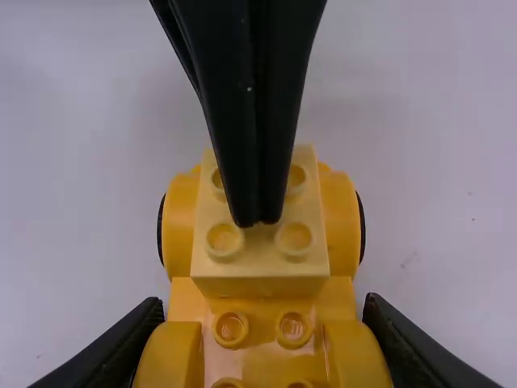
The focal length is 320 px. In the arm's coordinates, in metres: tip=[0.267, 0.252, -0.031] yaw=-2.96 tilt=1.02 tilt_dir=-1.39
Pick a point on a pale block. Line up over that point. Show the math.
Pale block: pixel (260, 280)
Where the gripper would land: (261, 313)
Error right in the image ~ -0.001 m
Error up in the image ~ 0.001 m
Image right, in the arm's axes = (cos(yaw), sin(yaw)) = (cos(-2.96), sin(-2.96)) = (-0.984, -0.181)
Image up, in the arm's axes = (-sin(yaw), cos(yaw)) = (0.181, -0.984)
Move = error right * image right + error up * image up = -0.001 * (-0.984, -0.181) + 0.001 * (0.181, -0.984) = (0.001, -0.001) m
Goal = tip + move = (0.267, 0.252) + (0.001, -0.001) = (0.268, 0.251) m
Distance to move = sqrt(0.001**2 + (-0.001)**2) = 0.001 m
Already lined up (within 0.02 m)? 0.001 < 0.02, so yes
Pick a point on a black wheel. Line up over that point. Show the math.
Black wheel: pixel (363, 227)
Where the gripper would land: (261, 313)
Error right in the image ~ 0.030 m
Error up in the image ~ 0.021 m
Image right, in the arm's axes = (cos(yaw), sin(yaw)) = (cos(-2.96), sin(-2.96)) = (-0.984, -0.181)
Image up, in the arm's axes = (-sin(yaw), cos(yaw)) = (0.181, -0.984)
Move = error right * image right + error up * image up = 0.030 * (-0.984, -0.181) + 0.021 * (0.181, -0.984) = (-0.026, -0.026) m
Goal = tip + move = (0.267, 0.252) + (-0.026, -0.026) = (0.241, 0.226) m
Distance to move = sqrt((-0.026)**2 + (-0.026)**2) = 0.037 m
Already lined up (within 0.02 m)? 0.037 >= 0.02, so no
